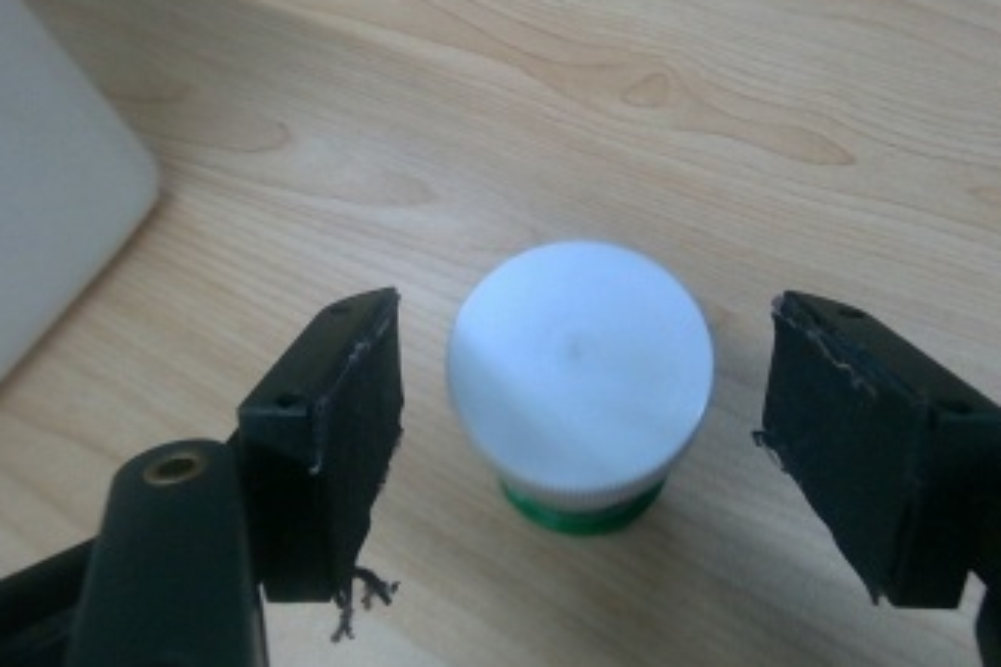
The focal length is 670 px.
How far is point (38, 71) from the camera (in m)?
0.141
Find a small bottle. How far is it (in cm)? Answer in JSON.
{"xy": [577, 380], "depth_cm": 9.8}
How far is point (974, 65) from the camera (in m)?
0.185
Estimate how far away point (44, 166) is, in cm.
14.9
